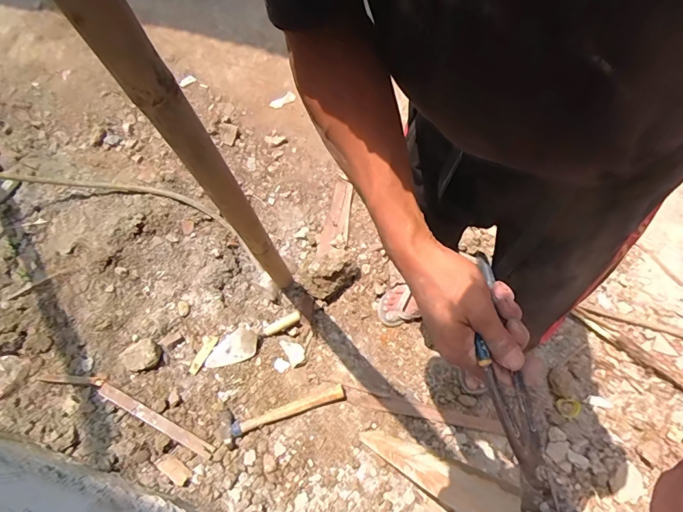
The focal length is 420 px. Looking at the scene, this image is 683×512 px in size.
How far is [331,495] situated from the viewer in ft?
3.302

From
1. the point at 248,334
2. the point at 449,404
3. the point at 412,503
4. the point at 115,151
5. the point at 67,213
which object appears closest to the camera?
the point at 412,503

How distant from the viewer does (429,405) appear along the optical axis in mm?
1088

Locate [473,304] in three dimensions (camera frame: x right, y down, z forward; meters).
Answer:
(0.106, 0.039, 0.334)

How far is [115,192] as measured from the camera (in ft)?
4.583

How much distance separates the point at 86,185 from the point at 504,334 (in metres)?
1.532

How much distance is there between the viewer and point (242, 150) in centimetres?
149.1

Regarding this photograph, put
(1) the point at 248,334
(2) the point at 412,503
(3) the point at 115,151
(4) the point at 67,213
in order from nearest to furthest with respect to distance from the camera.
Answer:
(2) the point at 412,503 → (1) the point at 248,334 → (4) the point at 67,213 → (3) the point at 115,151

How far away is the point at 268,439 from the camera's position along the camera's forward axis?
42.08 inches

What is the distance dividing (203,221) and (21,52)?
1.287 meters

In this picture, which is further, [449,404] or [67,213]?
[67,213]

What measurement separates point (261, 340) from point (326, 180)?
59.5cm

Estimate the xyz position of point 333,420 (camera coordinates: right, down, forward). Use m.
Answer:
(-0.022, 0.429, 1.083)

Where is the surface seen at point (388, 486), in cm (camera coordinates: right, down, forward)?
(11.6, 56.3, 101.7)

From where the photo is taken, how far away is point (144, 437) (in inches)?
42.60

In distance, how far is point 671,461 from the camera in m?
0.998

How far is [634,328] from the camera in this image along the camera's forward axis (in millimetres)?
1160

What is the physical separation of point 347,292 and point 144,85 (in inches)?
35.16

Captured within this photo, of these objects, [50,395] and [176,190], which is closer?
[50,395]

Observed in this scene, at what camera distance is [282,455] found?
1.050 meters

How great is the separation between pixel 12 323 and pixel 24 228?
0.337 m

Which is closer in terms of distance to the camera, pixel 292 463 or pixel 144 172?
pixel 292 463

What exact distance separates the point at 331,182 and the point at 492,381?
3.912 feet
